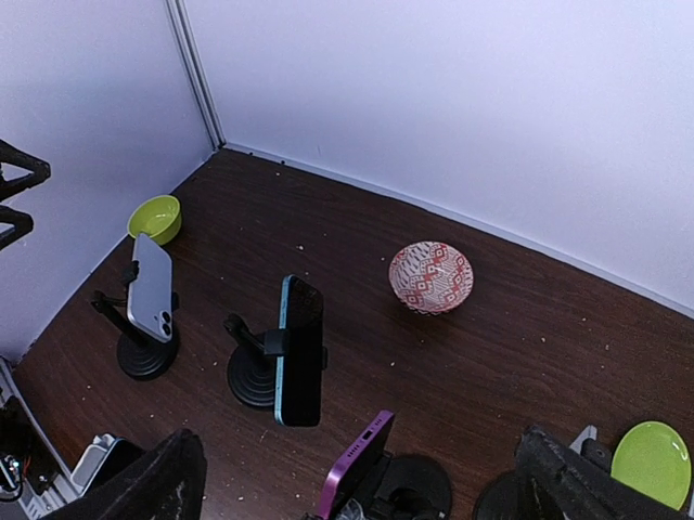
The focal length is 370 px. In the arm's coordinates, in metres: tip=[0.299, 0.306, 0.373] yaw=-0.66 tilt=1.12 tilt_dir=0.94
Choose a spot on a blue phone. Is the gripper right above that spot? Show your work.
Blue phone: pixel (299, 367)
Spot straight below the gripper: (372, 488)
Error right in the picture: about -0.068 m
Error up in the picture: about 0.120 m
Picture right, in the arm's axes = (cos(yaw), sin(yaw)) = (cos(-0.66), sin(-0.66)) = (0.790, -0.613)
Picture up, in the arm's axes = (-sin(yaw), cos(yaw)) = (0.613, 0.790)
Move = error right * picture right + error up * picture up = -0.068 * (0.790, -0.613) + 0.120 * (0.613, 0.790) = (0.020, 0.136) m
Target = tip + move = (0.299, 0.306) + (0.020, 0.136) = (0.319, 0.442) m
Distance to move = sqrt(0.020^2 + 0.136^2) = 0.137 m
Lined up (within 0.02 m)? 0.137 >= 0.02, so no
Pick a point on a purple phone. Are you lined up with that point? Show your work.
Purple phone: pixel (348, 471)
Spot straight below the gripper: (372, 488)
Error right in the picture: about -0.011 m
Error up in the picture: about 0.006 m
Picture right, in the arm's axes = (cos(yaw), sin(yaw)) = (cos(-0.66), sin(-0.66)) = (0.790, -0.613)
Picture up, in the arm's axes = (-sin(yaw), cos(yaw)) = (0.613, 0.790)
Move = error right * picture right + error up * picture up = -0.011 * (0.790, -0.613) + 0.006 * (0.613, 0.790) = (-0.005, 0.011) m
Target = tip + move = (0.299, 0.306) + (-0.005, 0.011) = (0.294, 0.317) m
Distance to move = sqrt((-0.005)^2 + 0.011^2) = 0.012 m
Lined up (within 0.02 m)? 0.012 < 0.02, so yes
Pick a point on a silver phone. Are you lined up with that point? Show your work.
Silver phone: pixel (150, 289)
Spot straight below the gripper: (372, 488)
Error right in the picture: about -0.265 m
Error up in the picture: about 0.214 m
Picture right, in the arm's axes = (cos(yaw), sin(yaw)) = (cos(-0.66), sin(-0.66)) = (0.790, -0.613)
Picture up, in the arm's axes = (-sin(yaw), cos(yaw)) = (0.613, 0.790)
Move = error right * picture right + error up * picture up = -0.265 * (0.790, -0.613) + 0.214 * (0.613, 0.790) = (-0.078, 0.332) m
Target = tip + move = (0.299, 0.306) + (-0.078, 0.332) = (0.221, 0.638) m
Distance to move = sqrt((-0.078)^2 + 0.332^2) = 0.341 m
Lined up (within 0.02 m)? 0.341 >= 0.02, so no
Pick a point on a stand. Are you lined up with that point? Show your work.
Stand: pixel (252, 365)
Spot straight below the gripper: (372, 488)
Error right in the picture: about -0.161 m
Error up in the picture: about 0.173 m
Picture right, in the arm's axes = (cos(yaw), sin(yaw)) = (cos(-0.66), sin(-0.66)) = (0.790, -0.613)
Picture up, in the arm's axes = (-sin(yaw), cos(yaw)) = (0.613, 0.790)
Move = error right * picture right + error up * picture up = -0.161 * (0.790, -0.613) + 0.173 * (0.613, 0.790) = (-0.021, 0.235) m
Target = tip + move = (0.299, 0.306) + (-0.021, 0.235) = (0.278, 0.541) m
Distance to move = sqrt((-0.021)^2 + 0.235^2) = 0.236 m
Lined up (within 0.02 m)? 0.236 >= 0.02, so no
